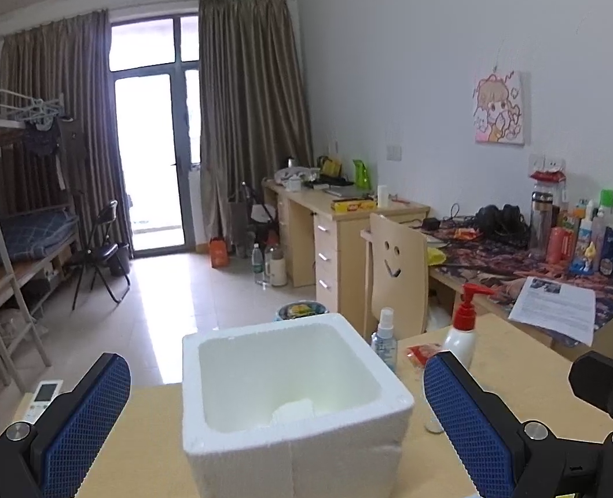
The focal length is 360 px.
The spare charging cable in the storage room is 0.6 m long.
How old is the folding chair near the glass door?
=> Can't tell from the photo.
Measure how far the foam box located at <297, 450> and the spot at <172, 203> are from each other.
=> 12.2 ft.
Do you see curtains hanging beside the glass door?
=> Yes, on both sides.
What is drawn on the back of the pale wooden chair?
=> It has a simple smiley face with two eyes and a curved mouth.
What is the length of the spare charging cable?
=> 0.6 m
